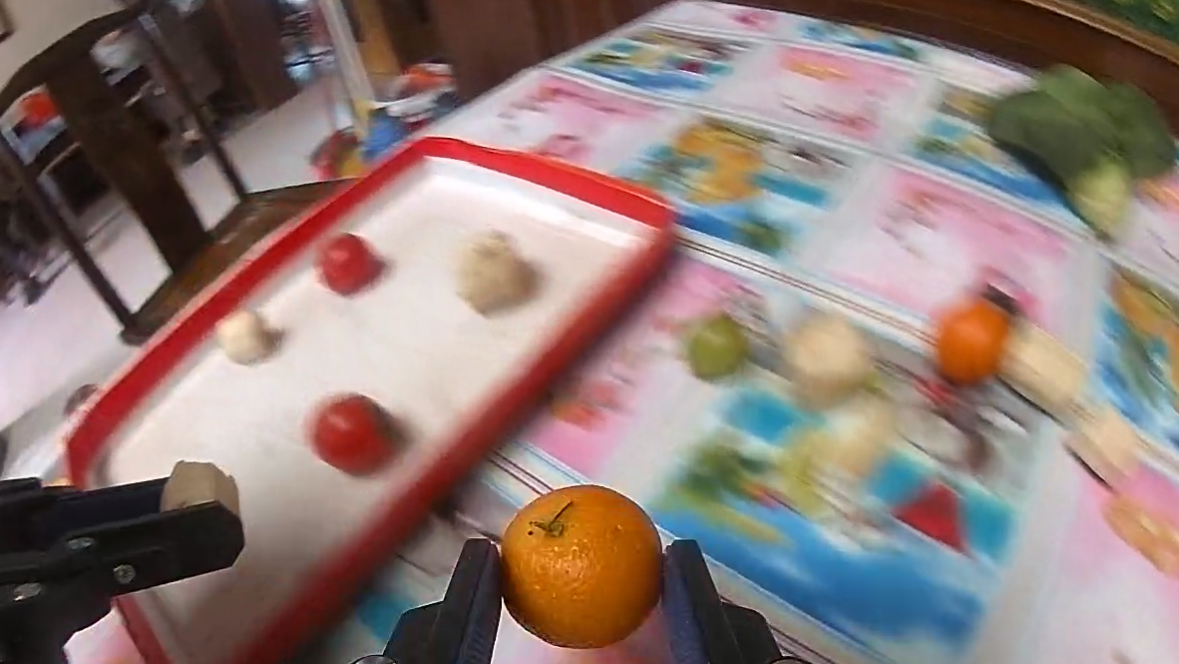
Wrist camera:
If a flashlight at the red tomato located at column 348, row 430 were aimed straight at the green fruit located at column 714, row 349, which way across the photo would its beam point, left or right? right
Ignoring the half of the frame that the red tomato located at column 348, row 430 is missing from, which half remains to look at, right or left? left
